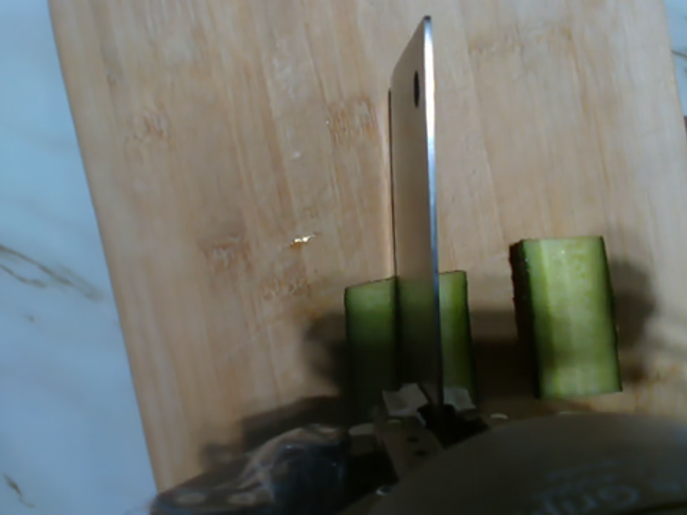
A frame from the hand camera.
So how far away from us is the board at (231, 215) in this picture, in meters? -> About 0.256 m
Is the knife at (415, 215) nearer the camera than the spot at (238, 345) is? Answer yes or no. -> Yes
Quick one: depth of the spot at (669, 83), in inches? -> About 10.2 in
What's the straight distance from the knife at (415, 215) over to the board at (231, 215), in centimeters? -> About 9.8 cm
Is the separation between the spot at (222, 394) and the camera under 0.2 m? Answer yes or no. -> No
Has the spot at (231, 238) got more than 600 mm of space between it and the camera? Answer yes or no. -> No
